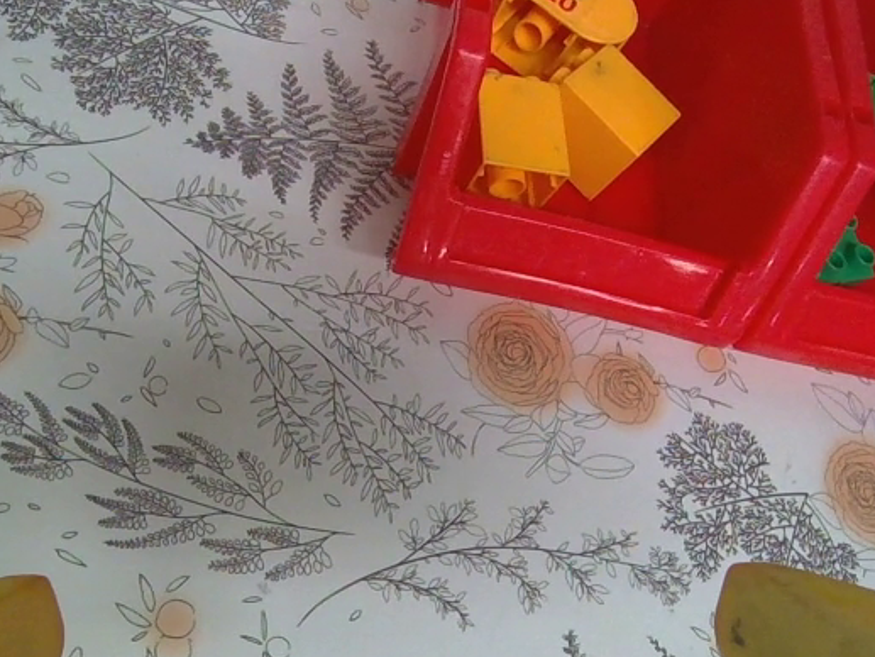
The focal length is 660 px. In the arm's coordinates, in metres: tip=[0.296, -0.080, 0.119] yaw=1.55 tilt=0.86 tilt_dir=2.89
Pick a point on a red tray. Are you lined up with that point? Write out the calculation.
Red tray: pixel (769, 158)
Spot straight below the gripper: (291, 615)
Gap right in the image ≈ 0.138 m
Gap up in the image ≈ 0.134 m
Image right, in the arm's axes = (cos(yaw), sin(yaw)) = (cos(1.55), sin(1.55)) = (0.021, 1.000)
Image up, in the arm's axes = (-sin(yaw), cos(yaw)) = (-1.000, 0.021)
Move = gap right × image right + gap up × image up = 0.138 × (0.021, 1.000) + 0.134 × (-1.000, 0.021) = (-0.131, 0.141) m
Target = tip + move = (0.296, -0.080) + (-0.131, 0.141) = (0.165, 0.061) m
Length of the move = √((-0.131)² + 0.141²) = 0.192 m
Lined up (within 0.02 m)? 0.192 ≥ 0.02, so no
